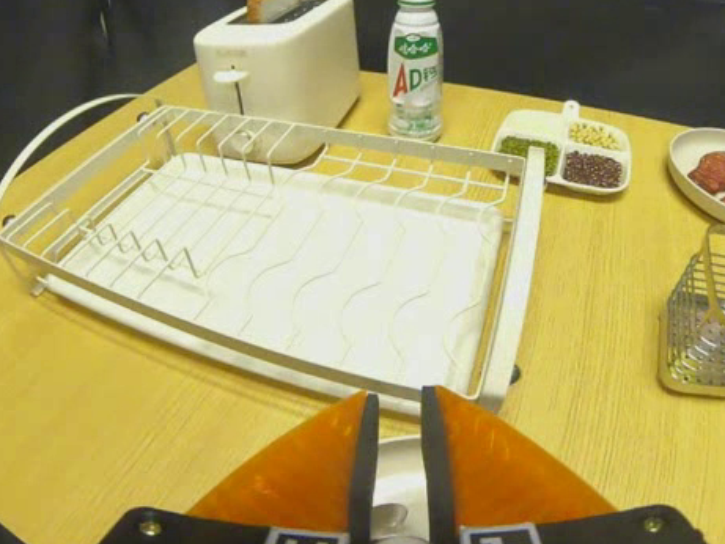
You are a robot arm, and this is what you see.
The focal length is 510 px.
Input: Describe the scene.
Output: An empty white wire rack sits on a wooden table, with a white toaster and a labelled bottle behind it. To the right are a divided dish of beans, a plate with something reddish-brown on it, and a metal wire basket. Orange gripper fingers reach in from the bottom edge, over a pale dish.
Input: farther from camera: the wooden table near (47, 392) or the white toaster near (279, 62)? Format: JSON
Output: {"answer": "white toaster"}
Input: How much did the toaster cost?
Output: I can't tell the toaster's price from a photo.
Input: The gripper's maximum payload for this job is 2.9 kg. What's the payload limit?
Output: 2.9 kg
